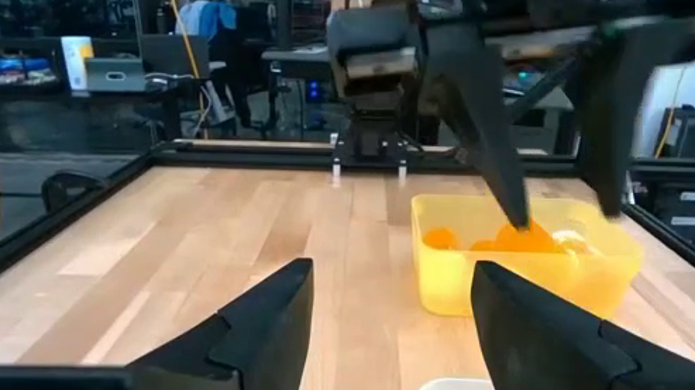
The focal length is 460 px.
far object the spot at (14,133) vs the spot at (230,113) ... the spot at (14,133)
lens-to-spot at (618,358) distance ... 0.06 m
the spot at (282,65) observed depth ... 1.31 m
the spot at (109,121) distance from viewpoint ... 3.32 m
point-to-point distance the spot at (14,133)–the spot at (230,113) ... 1.87 m
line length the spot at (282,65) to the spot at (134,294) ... 1.00 m
